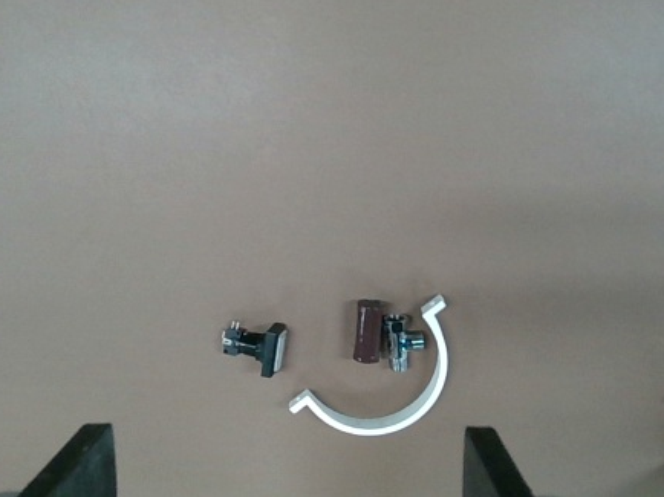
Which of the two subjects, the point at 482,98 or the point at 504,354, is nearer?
the point at 482,98

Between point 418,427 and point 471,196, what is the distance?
258 mm

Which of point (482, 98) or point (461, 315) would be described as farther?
point (461, 315)

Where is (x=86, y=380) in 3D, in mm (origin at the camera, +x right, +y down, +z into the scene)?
(-270, 145, 650)

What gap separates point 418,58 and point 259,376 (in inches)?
14.61

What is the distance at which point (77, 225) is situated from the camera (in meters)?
0.62

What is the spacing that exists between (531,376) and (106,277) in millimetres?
467

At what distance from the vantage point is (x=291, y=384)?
647mm

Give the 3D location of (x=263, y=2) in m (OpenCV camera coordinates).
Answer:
(-0.066, -0.240, 0.572)

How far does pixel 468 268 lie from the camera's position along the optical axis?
0.62 m

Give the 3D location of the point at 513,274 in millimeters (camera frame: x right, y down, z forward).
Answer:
(189, 27, 620)

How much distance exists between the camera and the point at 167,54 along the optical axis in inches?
22.95

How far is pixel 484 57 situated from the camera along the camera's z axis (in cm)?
57.9

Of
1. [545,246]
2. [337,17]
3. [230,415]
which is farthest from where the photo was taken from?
[230,415]

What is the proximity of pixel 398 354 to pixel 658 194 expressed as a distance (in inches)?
12.23

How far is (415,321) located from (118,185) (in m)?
0.34

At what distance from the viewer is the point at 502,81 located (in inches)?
22.95

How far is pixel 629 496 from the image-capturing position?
66.6 centimetres

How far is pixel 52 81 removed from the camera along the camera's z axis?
59.0cm

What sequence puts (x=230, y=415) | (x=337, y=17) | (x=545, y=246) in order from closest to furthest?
(x=337, y=17) → (x=545, y=246) → (x=230, y=415)

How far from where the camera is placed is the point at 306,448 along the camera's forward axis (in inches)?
26.03

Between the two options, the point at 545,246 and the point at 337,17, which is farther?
the point at 545,246

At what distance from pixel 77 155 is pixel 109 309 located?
0.546ft
